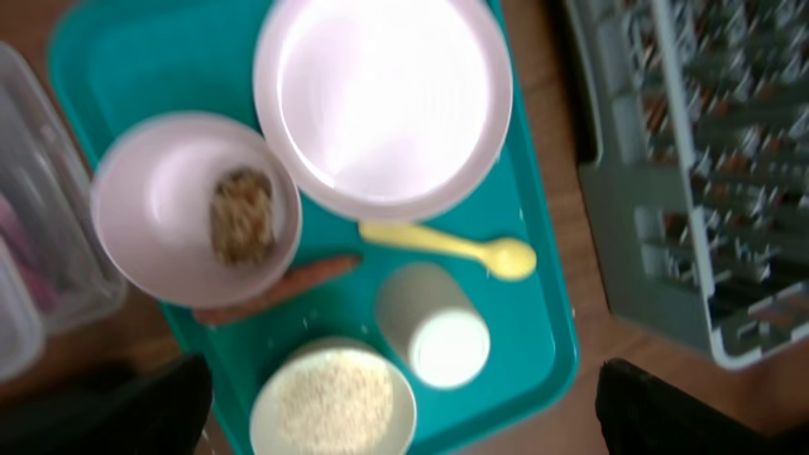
If you want to line up with the small white cup at (434, 329), is it a left or a right move?
Answer:
Right.
Going 8cm along the direction the fingers point: short of the small white cup at (434, 329) still?
Answer:
Yes.
